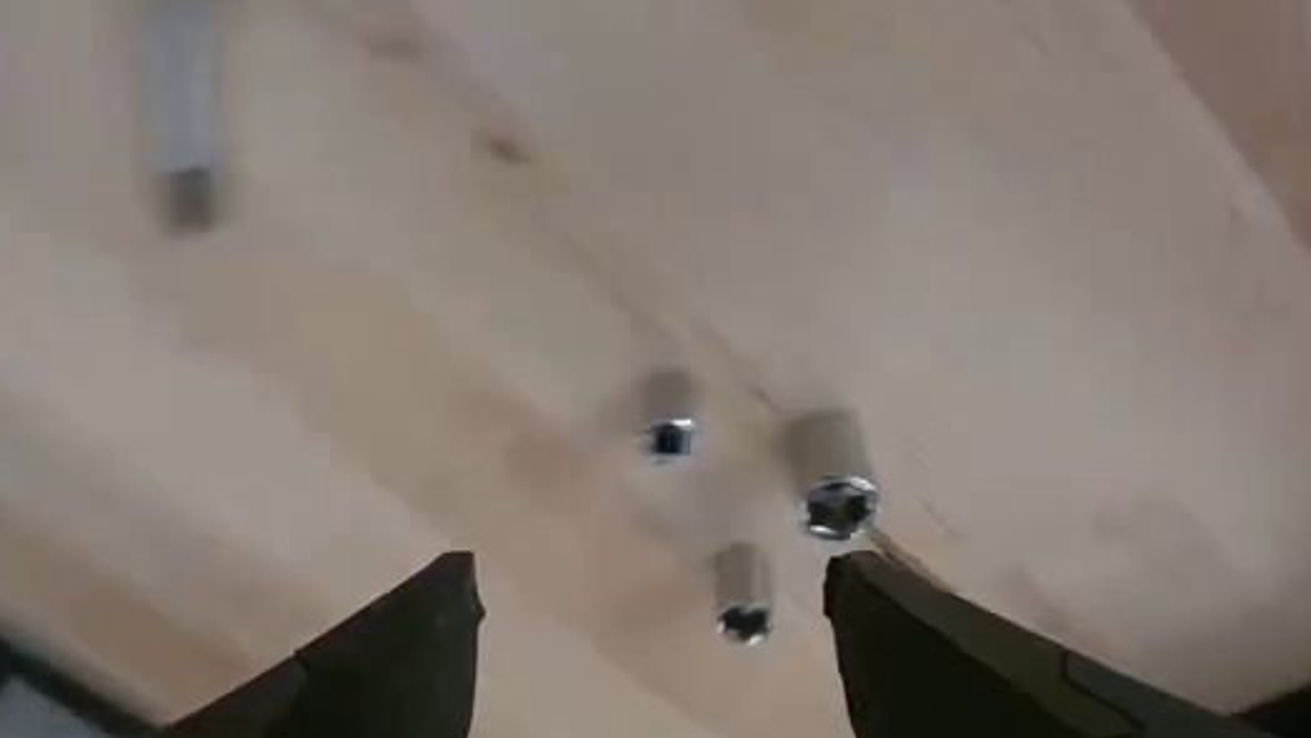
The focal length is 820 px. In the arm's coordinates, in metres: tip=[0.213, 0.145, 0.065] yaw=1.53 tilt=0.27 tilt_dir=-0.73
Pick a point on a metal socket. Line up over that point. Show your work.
Metal socket: at (666, 389)
Going straight down, the gripper lands at: (699, 336)
Offset right in the picture ~ -0.006 m
Offset up in the picture ~ -0.013 m
Picture right, in the arm's axes = (cos(yaw), sin(yaw)) = (cos(1.53), sin(1.53)) = (0.041, 0.999)
Picture up, in the arm's axes = (-sin(yaw), cos(yaw)) = (-0.999, 0.041)
Move = offset right * picture right + offset up * picture up = -0.006 * (0.041, 0.999) + (-0.013) * (-0.999, 0.041) = (0.013, -0.007) m
New position = tip + move = (0.213, 0.145) + (0.013, -0.007) = (0.226, 0.138) m
Length of the move = sqrt(0.013**2 + (-0.007)**2) = 0.015 m
Lined up to begin with (within 0.02 m)? 0.015 < 0.02, so yes
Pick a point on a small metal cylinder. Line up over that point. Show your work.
Small metal cylinder: at (834, 479)
Going straight down, the gripper lands at: (699, 336)
Offset right in the picture ~ 0.030 m
Offset up in the picture ~ -0.022 m
Picture right, in the arm's axes = (cos(yaw), sin(yaw)) = (cos(1.53), sin(1.53)) = (0.041, 0.999)
Picture up, in the arm's axes = (-sin(yaw), cos(yaw)) = (-0.999, 0.041)
Move = offset right * picture right + offset up * picture up = 0.030 * (0.041, 0.999) + (-0.022) * (-0.999, 0.041) = (0.023, 0.029) m
New position = tip + move = (0.213, 0.145) + (0.023, 0.029) = (0.236, 0.174) m
Length of the move = sqrt(0.023**2 + 0.029**2) = 0.037 m
Lined up to begin with (within 0.02 m)? 0.037 >= 0.02, so no
